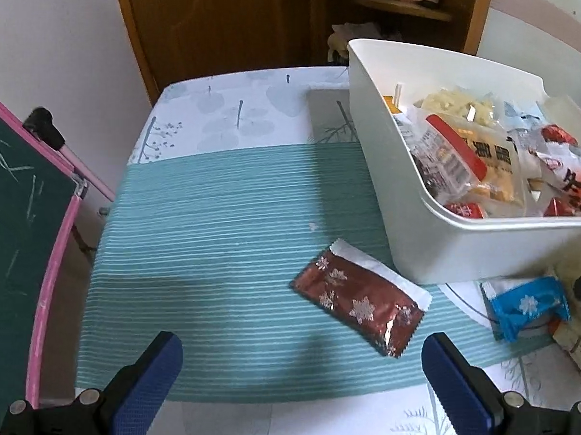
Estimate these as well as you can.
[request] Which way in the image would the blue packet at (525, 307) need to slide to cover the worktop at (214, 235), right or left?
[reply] left
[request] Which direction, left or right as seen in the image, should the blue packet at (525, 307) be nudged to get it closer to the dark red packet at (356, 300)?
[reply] left
